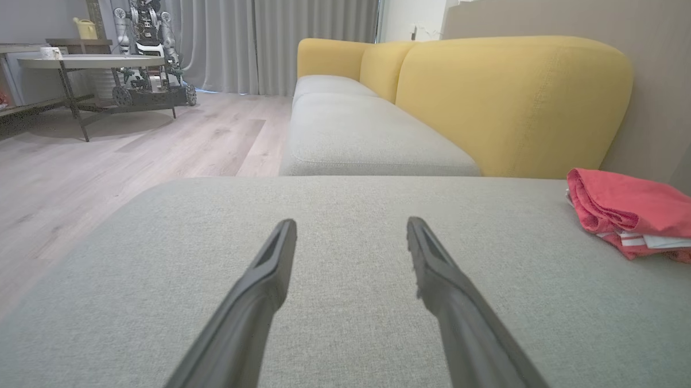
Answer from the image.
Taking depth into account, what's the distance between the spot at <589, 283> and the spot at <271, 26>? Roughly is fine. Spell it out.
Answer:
thirteen feet
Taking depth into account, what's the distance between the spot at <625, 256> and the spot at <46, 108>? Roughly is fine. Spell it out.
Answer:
eleven feet
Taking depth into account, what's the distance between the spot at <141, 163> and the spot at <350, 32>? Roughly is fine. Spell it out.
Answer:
ten feet
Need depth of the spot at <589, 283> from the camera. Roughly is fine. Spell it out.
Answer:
one foot
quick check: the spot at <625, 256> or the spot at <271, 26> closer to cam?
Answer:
the spot at <625, 256>
